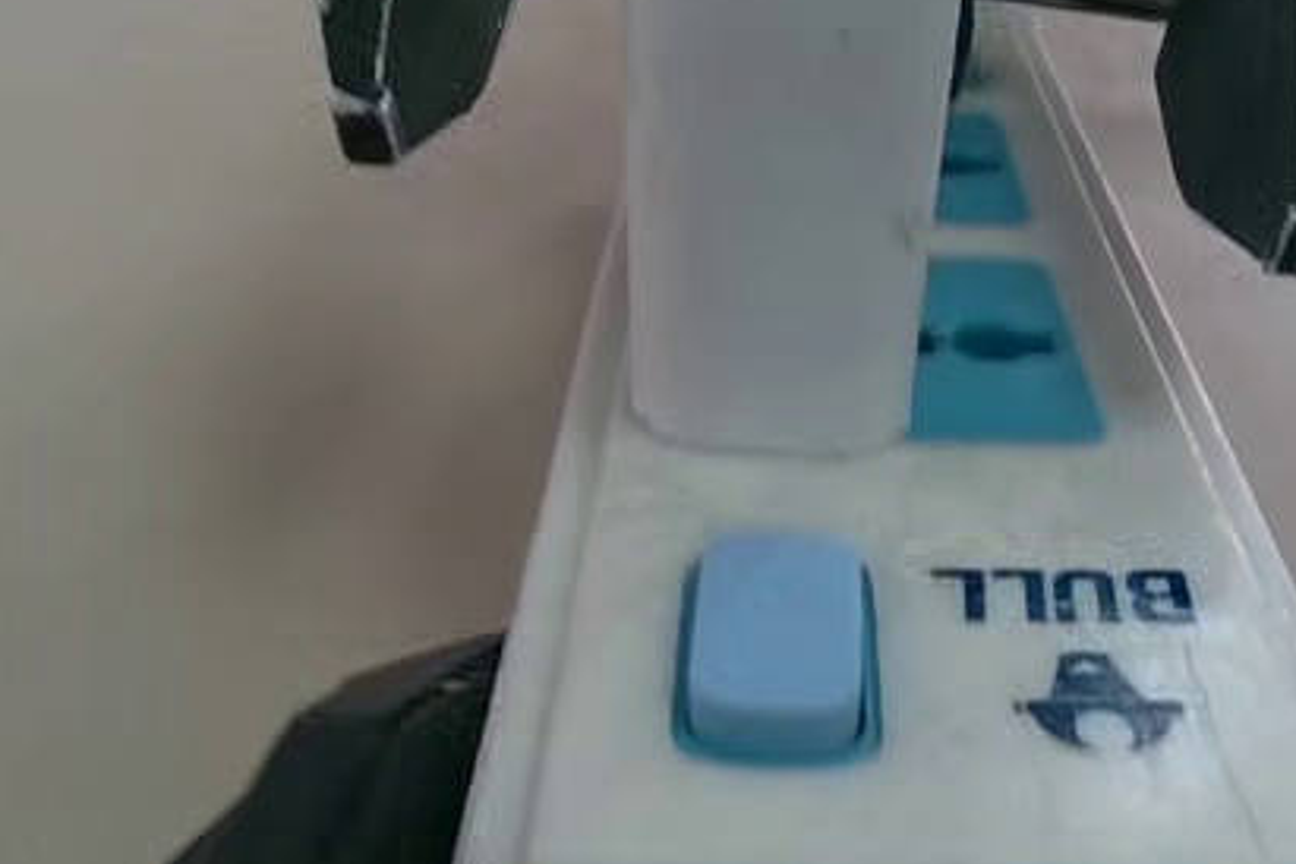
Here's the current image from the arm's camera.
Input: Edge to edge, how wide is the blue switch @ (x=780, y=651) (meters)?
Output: The blue switch @ (x=780, y=651) measures 0.013 meters across.
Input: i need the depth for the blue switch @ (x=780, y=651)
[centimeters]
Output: From the viewpoint of this photo, the blue switch @ (x=780, y=651) is 8.0 centimeters away.
